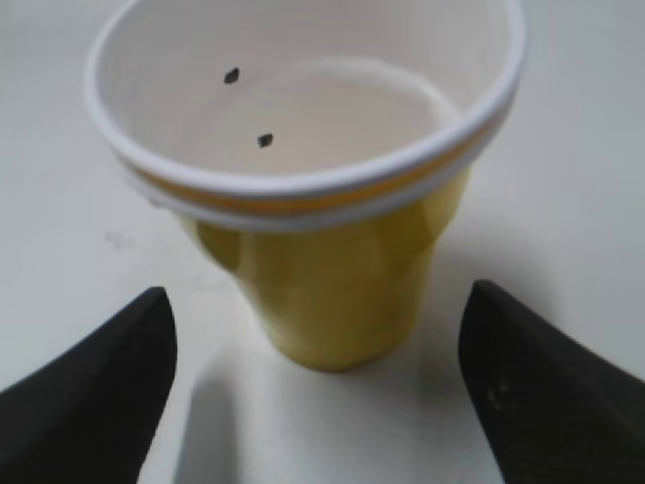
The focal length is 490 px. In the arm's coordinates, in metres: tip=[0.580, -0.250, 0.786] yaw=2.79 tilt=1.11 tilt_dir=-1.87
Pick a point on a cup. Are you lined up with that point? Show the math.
Cup: pixel (323, 273)
Spot straight below the gripper: (324, 346)
Offset right in the picture ≈ 0.004 m
Offset up in the picture ≈ -0.012 m, after correcting for the viewing angle (in raw pixels, the point is above the landing spot)
Picture right, in the arm's axes = (cos(yaw), sin(yaw)) = (cos(2.79), sin(2.79)) = (-0.939, 0.344)
Picture up, in the arm's axes = (-sin(yaw), cos(yaw)) = (-0.344, -0.939)
Move = offset right × picture right + offset up × picture up = 0.004 × (-0.939, 0.344) + (-0.012) × (-0.344, -0.939) = (0.000, 0.013) m
Target = tip + move = (0.580, -0.250) + (0.000, 0.013) = (0.580, -0.237) m
Length of the move = √(0.000² + 0.013²) = 0.013 m
Lined up (within 0.02 m)? 0.013 < 0.02, so yes
